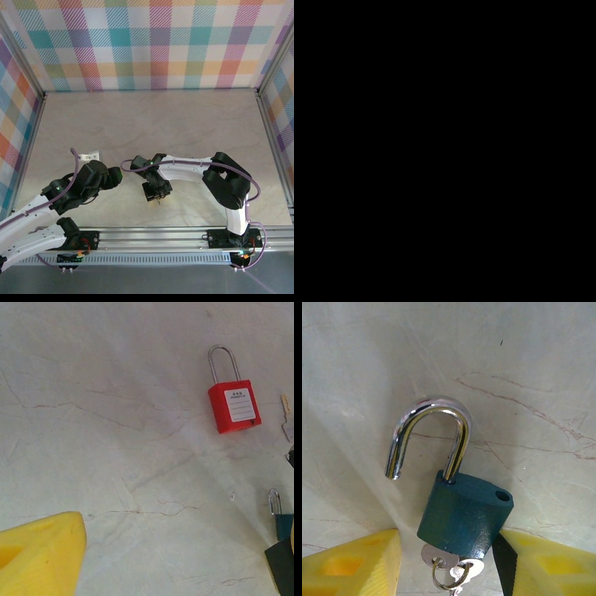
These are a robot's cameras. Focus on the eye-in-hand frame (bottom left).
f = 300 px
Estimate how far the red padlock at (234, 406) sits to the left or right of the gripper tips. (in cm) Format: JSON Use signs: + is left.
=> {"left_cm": -4.4}
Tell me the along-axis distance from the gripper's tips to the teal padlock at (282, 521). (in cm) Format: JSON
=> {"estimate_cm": 13.7}
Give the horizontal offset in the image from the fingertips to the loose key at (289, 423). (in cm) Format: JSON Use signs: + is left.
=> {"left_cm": -11.2}
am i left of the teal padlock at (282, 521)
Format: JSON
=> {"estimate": true}
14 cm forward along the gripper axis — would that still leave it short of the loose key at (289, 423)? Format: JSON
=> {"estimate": true}
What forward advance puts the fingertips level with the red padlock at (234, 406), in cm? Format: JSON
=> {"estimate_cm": 18.1}
